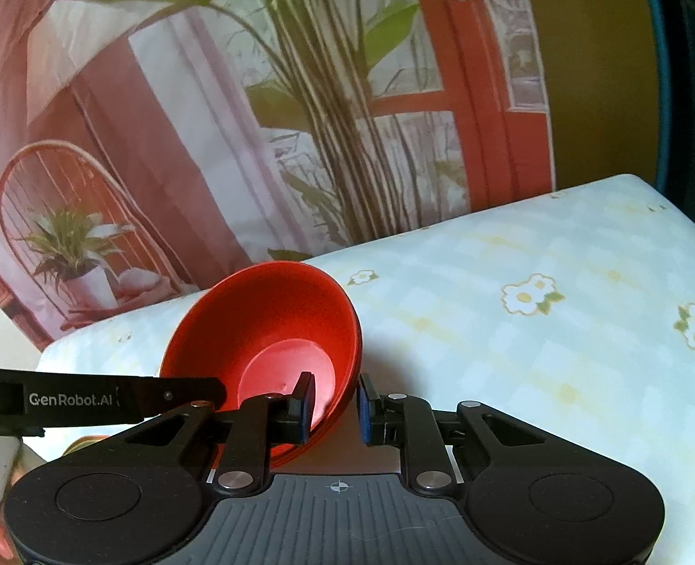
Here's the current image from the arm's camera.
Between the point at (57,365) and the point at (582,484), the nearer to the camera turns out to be the point at (582,484).
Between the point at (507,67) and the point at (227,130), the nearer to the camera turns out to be the point at (507,67).
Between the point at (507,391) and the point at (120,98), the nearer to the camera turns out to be the point at (507,391).
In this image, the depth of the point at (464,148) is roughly 0.325 m.
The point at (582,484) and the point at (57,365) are 0.664 m apart.
